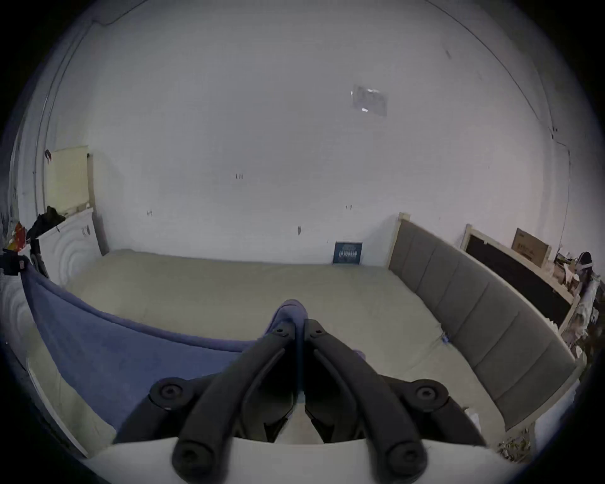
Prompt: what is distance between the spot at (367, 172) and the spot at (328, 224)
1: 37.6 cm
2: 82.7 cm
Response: 1

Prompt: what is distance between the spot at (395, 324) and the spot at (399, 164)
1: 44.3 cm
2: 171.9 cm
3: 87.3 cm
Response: 3

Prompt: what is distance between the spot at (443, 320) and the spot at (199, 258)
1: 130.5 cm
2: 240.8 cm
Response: 1

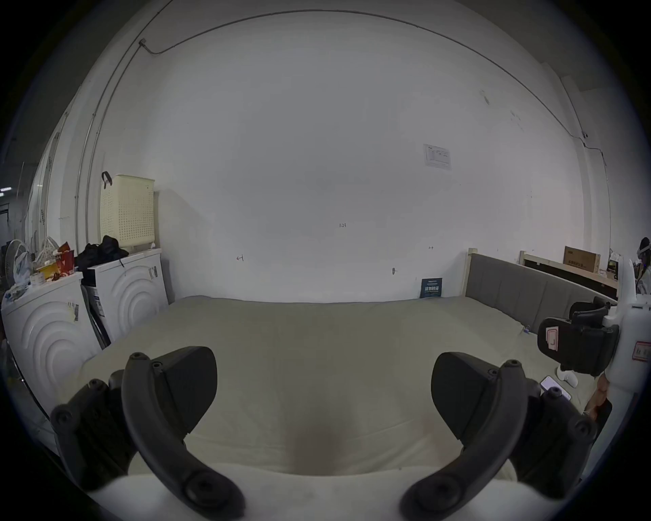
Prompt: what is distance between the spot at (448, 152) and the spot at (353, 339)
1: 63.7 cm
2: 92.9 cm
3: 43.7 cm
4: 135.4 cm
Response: 4

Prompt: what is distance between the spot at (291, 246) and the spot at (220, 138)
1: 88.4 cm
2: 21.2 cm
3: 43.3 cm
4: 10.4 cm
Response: 1

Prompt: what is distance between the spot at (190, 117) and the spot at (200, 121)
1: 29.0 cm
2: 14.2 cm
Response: 2

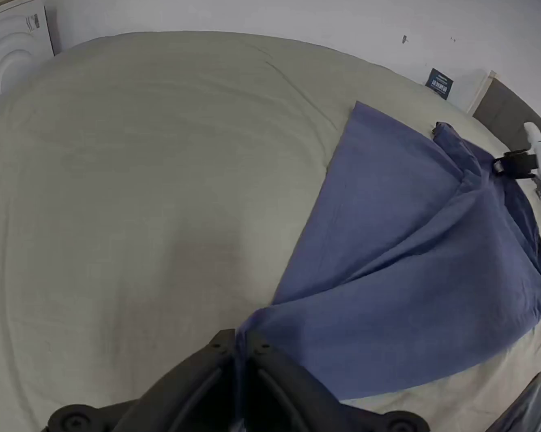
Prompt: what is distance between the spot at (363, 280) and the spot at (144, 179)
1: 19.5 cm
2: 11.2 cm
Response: 1

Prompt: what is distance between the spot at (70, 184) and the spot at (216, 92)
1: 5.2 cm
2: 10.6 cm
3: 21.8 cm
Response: 3

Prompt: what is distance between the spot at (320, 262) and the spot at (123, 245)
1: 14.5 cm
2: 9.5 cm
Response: 1

